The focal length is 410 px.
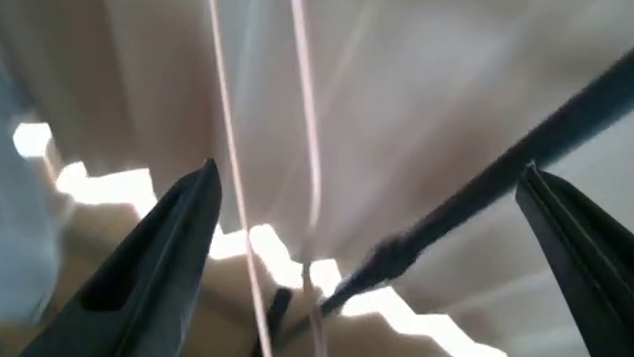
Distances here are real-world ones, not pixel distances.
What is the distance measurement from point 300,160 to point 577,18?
429mm

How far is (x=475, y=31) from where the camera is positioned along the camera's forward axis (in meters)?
0.394

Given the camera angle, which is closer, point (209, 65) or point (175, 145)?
point (209, 65)

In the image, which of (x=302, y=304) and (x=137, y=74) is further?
(x=302, y=304)

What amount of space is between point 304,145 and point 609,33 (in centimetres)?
40.9

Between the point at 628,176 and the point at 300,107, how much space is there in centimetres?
43.8

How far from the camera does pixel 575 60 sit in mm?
390

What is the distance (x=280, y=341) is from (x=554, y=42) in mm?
860

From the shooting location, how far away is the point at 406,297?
106.2cm

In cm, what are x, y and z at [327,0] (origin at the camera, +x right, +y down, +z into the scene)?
(1.1, -17.9, 42.5)

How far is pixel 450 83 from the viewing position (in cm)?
45.7

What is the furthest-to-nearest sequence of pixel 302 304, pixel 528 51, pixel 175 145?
pixel 302 304 > pixel 175 145 > pixel 528 51

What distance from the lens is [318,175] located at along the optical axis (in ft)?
2.298

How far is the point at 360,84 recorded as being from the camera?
50.6 centimetres

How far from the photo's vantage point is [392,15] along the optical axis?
1.356ft

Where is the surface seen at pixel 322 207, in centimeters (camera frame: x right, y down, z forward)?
(1.1, 5.6, 78.3)

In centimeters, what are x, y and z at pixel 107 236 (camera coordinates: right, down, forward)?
(-47.9, 13.5, 96.7)

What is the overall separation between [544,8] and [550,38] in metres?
0.035

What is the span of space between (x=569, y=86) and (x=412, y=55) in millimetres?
167

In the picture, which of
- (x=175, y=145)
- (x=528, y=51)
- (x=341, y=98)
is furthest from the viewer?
(x=175, y=145)

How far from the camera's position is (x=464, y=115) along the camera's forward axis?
490 millimetres

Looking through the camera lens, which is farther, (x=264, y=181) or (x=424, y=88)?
(x=264, y=181)

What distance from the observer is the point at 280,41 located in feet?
1.623
